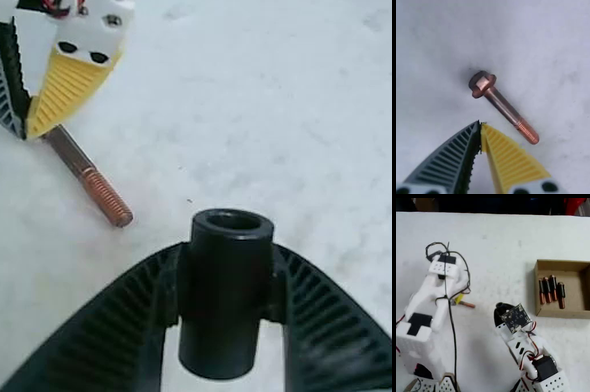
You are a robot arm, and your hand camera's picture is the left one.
Quick one: depth of the upright sleeve seen at (224,308)? Answer: From the viewpoint of this photo, the upright sleeve seen at (224,308) is 12.1 cm away.
Quick one: depth of the surface at (173,16)? Answer: From the viewpoint of this photo, the surface at (173,16) is 33.2 cm away.
Quick one: depth of the surface at (252,312)? Answer: From the viewpoint of this photo, the surface at (252,312) is 12.4 cm away.
Quick one: depth of the surface at (40,25)? Answer: From the viewpoint of this photo, the surface at (40,25) is 31.0 cm away.
